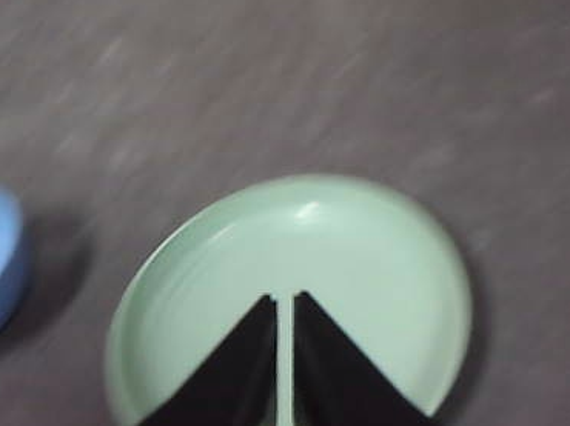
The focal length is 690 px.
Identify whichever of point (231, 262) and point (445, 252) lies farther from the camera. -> point (231, 262)
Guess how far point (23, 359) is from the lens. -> around 44.9 cm
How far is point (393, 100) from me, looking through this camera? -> around 52.3 cm
